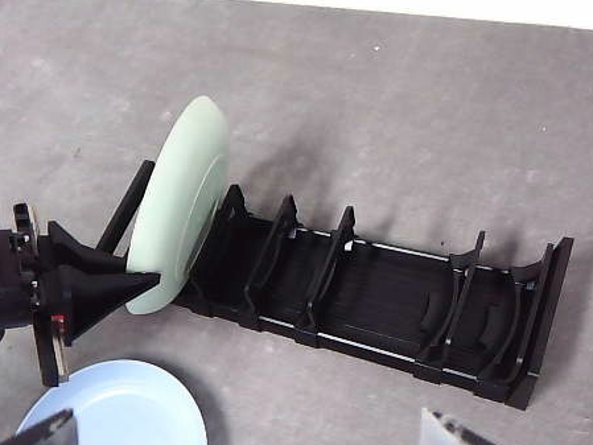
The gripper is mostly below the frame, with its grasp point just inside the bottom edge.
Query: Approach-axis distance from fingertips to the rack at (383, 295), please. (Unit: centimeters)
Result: 40.4 centimeters.
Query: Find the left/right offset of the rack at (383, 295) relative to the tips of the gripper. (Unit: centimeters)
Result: Something like 11.5 centimeters right.
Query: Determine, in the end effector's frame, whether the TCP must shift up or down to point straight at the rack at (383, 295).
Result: The gripper should go down.
